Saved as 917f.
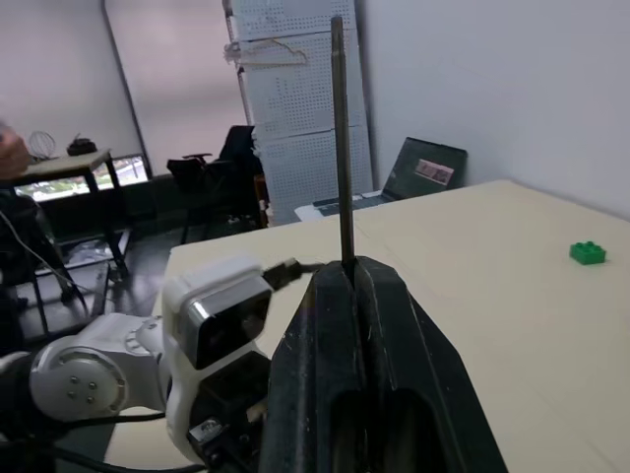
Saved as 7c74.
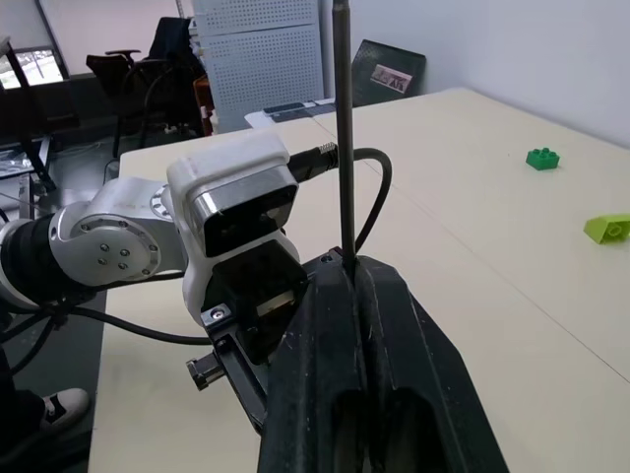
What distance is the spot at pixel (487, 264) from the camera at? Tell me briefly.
Maybe 403 millimetres.
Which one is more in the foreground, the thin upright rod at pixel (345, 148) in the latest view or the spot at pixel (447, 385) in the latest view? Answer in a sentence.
The spot at pixel (447, 385) in the latest view is nearer the lens.
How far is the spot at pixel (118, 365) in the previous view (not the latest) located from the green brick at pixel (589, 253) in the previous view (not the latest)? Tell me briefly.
Around 551 millimetres, point to point.
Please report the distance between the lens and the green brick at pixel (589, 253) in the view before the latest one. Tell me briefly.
Depth: 500 millimetres.
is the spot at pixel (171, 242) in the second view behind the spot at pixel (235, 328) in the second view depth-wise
Yes
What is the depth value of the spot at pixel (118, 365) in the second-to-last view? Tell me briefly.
Maybe 243 millimetres.
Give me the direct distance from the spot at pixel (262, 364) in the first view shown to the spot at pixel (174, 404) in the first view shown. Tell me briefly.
approx 47 millimetres
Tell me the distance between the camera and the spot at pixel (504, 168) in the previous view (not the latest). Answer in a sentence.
The camera is 865 millimetres from the spot at pixel (504, 168) in the previous view (not the latest).
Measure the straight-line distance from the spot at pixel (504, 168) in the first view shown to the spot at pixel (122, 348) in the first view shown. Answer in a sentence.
It's about 865 millimetres.
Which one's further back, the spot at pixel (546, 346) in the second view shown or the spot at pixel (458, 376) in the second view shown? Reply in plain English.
Looks like the spot at pixel (546, 346) in the second view shown.
